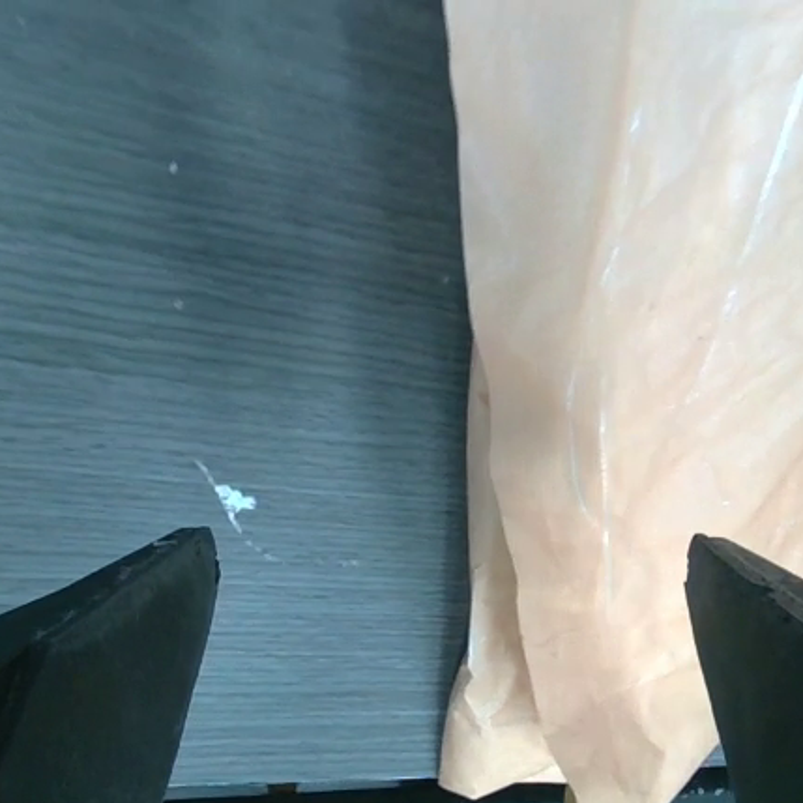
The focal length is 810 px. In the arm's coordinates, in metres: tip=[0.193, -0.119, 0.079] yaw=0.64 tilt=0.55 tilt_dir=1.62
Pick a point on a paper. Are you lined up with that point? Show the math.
Paper: at (785, 186)
Going straight down, the gripper lands at: (358, 414)
Offset right in the picture ≈ 0.081 m
Offset up in the picture ≈ 0.060 m
Picture right, in the arm's axes = (cos(yaw), sin(yaw)) = (cos(0.64), sin(0.64)) = (0.802, 0.597)
Picture up, in the arm's axes = (-sin(yaw), cos(yaw)) = (-0.597, 0.802)
Move = offset right · picture right + offset up · picture up = 0.081 · (0.802, 0.597) + 0.060 · (-0.597, 0.802) = (0.029, 0.096) m
Goal = tip + move = (0.193, -0.119) + (0.029, 0.096) = (0.222, -0.023) m
Length of the move = √(0.029² + 0.096²) = 0.100 m
Lined up (within 0.02 m)? 0.100 ≥ 0.02, so no
